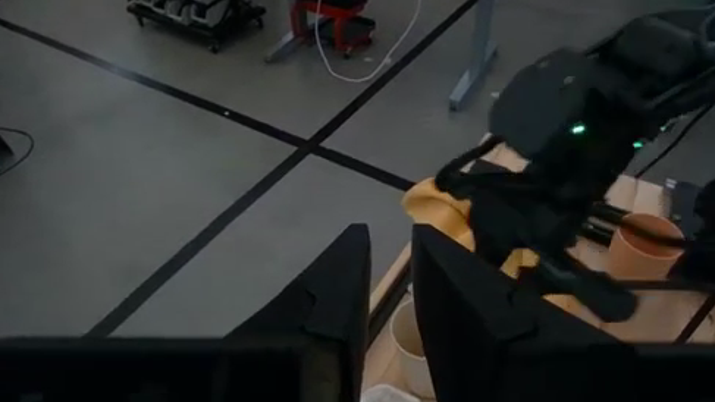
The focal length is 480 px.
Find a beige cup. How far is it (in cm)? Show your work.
Location: (405, 335)
Opposite edges: (399, 305), (420, 396)
Size in the image = sqrt((420 - 399)^2 + (396 - 305)^2) = 93 px
Physical size: about 11.6 cm
Depth = focal length * physical size / size in the image = 480 * 11.6 / 93 = 59.9 cm
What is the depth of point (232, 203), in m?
2.103
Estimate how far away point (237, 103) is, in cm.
274.2
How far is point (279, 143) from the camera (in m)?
2.443
